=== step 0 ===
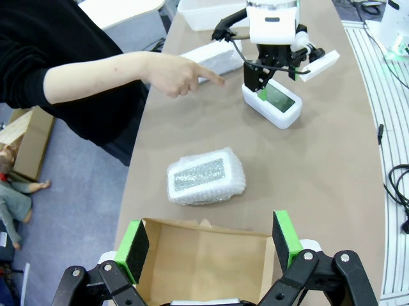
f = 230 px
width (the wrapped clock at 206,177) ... 9.7 cm
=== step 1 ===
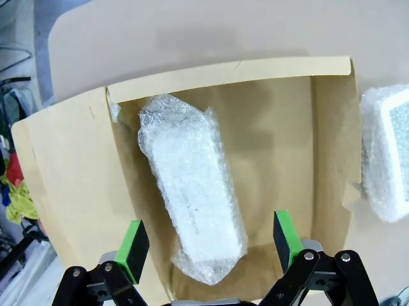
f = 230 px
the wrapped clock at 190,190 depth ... 17.7 cm
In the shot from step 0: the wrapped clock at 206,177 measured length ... 15.2 cm
